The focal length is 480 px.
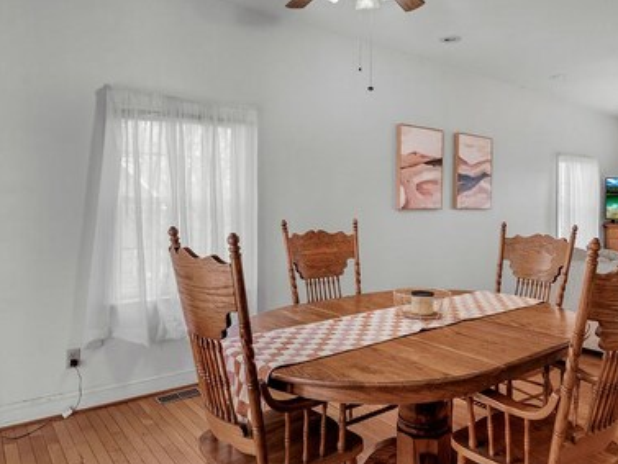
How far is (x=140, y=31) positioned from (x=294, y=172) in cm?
139

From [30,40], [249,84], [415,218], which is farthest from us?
[415,218]

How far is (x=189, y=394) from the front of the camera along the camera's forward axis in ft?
11.0

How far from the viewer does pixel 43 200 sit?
2966 millimetres

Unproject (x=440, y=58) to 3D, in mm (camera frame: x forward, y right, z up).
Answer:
(4453, 1284, 1690)

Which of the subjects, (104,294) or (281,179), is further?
(281,179)

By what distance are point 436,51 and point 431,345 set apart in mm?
3452

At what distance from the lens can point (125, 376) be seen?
3.26 meters

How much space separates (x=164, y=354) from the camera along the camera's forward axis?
340cm

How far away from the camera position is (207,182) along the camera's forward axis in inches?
131

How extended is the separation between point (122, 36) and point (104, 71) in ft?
0.83

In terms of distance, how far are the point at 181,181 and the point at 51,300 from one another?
995mm

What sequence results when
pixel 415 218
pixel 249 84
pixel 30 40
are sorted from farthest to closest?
pixel 415 218 → pixel 249 84 → pixel 30 40

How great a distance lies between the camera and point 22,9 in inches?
113

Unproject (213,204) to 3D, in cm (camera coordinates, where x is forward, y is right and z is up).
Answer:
(334, -61, 19)

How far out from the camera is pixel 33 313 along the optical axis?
297 cm

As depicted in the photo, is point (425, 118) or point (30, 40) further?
point (425, 118)

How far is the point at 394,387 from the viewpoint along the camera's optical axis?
4.21ft

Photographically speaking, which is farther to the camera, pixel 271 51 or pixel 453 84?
pixel 453 84

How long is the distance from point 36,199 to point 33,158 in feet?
0.76

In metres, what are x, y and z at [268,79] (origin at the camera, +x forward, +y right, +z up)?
(3.64, -0.29, 1.15)

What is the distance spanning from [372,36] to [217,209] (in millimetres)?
2001

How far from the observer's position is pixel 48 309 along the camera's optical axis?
3006mm
